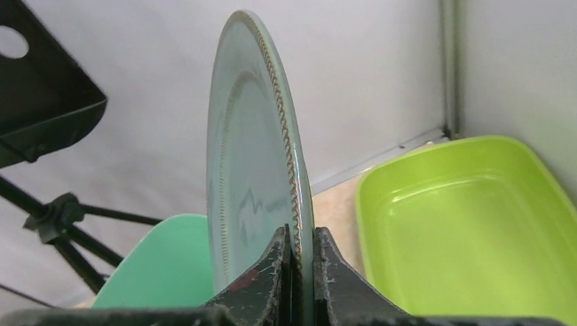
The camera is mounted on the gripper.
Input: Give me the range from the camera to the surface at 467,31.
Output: about 57.0 cm
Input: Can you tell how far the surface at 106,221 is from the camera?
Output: about 68.4 cm
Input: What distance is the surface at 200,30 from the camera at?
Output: about 52.2 cm
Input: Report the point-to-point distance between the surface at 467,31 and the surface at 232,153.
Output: about 48.2 cm
